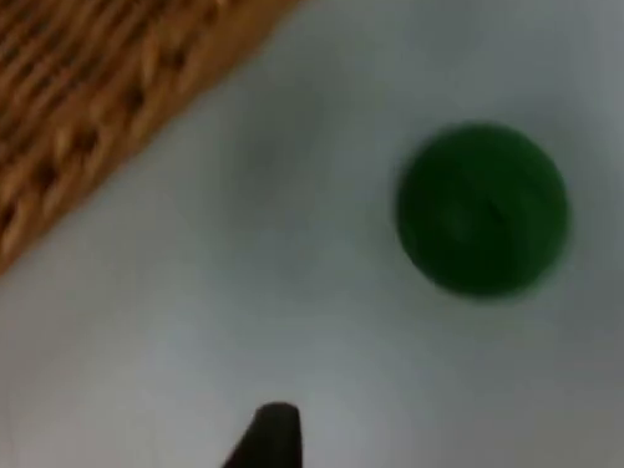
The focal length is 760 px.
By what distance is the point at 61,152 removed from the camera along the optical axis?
0.527 feet

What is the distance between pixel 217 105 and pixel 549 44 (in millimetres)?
99

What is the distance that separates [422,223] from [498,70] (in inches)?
2.49

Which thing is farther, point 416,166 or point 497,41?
point 497,41

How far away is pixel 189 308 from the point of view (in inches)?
8.72

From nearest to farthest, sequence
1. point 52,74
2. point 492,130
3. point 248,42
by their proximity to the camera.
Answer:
point 248,42 → point 492,130 → point 52,74

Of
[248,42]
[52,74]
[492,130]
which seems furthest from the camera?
[52,74]

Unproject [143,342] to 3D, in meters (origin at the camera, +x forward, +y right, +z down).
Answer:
(0.221, -0.049, 0.032)

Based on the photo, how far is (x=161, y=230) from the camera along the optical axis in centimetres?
22.4

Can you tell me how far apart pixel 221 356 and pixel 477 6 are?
0.127 m

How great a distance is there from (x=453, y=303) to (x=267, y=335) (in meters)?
0.055

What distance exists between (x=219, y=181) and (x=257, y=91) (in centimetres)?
2.9

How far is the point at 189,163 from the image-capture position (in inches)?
8.89

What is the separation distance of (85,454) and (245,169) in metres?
0.094

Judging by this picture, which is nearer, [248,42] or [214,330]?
[248,42]

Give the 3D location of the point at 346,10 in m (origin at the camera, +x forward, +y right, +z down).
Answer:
(0.228, 0.010, -0.066)

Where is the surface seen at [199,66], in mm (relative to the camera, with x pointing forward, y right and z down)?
(161, -23, -35)

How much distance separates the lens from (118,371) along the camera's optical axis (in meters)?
0.221

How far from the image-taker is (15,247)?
161 mm

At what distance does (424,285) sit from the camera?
0.219 meters

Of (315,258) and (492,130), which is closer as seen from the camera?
(492,130)

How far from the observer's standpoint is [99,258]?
22.4cm

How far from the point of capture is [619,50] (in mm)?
222
